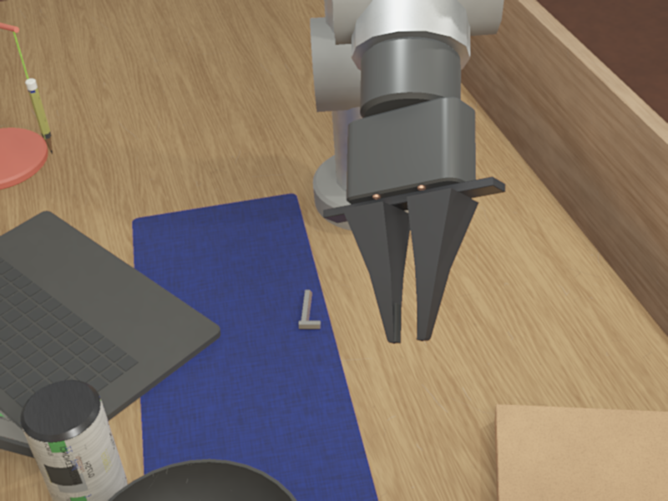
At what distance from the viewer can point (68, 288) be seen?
1063mm

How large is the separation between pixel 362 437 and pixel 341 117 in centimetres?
36.4

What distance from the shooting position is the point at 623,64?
289.6 cm

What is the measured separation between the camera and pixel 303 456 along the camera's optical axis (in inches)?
34.91

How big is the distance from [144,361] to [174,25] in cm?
75.4

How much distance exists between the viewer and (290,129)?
1.303m

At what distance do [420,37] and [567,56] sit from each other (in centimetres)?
59.0

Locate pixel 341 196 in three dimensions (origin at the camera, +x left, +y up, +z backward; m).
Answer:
(-0.008, 0.063, -1.127)

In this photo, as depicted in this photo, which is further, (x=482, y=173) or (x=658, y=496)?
(x=482, y=173)

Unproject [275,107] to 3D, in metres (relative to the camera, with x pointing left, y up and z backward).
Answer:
(0.082, 0.201, -1.349)

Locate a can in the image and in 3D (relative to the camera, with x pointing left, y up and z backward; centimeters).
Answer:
(73, 442), at (21.1, -15.6, -77.5)

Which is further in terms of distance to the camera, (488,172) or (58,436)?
(488,172)

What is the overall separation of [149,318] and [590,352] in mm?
459

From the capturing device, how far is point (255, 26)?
153.5 centimetres

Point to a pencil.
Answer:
[39,112]

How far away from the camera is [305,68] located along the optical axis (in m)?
1.426

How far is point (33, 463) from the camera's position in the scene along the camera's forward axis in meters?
0.900

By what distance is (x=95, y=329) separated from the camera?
101.1 cm

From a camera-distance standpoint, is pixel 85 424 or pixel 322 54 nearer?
pixel 85 424
